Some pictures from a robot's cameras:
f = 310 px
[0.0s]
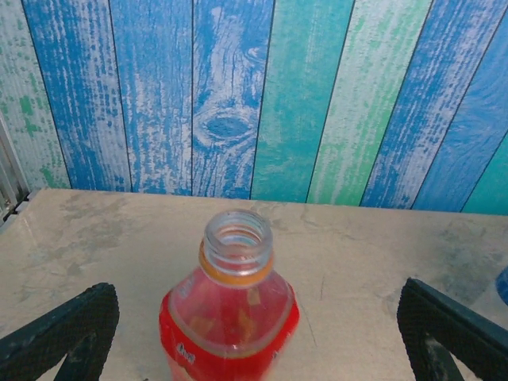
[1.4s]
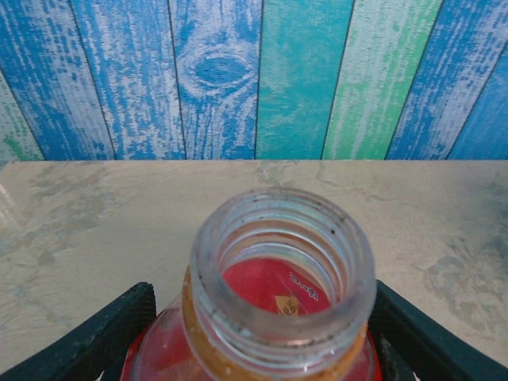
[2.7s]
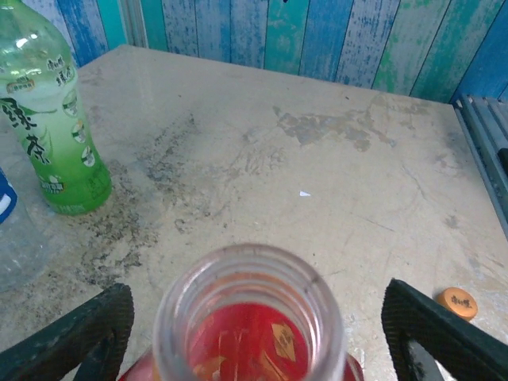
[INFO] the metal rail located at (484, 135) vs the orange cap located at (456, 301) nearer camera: the orange cap
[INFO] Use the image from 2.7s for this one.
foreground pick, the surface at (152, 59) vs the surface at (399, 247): the surface at (399, 247)
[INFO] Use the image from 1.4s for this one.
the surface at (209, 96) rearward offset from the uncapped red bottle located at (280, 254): 28.0 centimetres
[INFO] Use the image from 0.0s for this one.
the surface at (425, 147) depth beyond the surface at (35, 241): 10.1 centimetres
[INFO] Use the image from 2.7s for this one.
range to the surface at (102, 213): 33.5 centimetres
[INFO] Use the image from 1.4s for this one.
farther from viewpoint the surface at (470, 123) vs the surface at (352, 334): the surface at (470, 123)
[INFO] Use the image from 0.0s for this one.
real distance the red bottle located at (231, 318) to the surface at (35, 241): 36.3 centimetres
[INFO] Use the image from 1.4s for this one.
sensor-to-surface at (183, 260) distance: 29.6 centimetres
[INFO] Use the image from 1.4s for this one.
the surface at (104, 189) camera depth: 36.2 centimetres
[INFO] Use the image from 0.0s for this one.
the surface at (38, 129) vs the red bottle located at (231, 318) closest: the red bottle located at (231, 318)
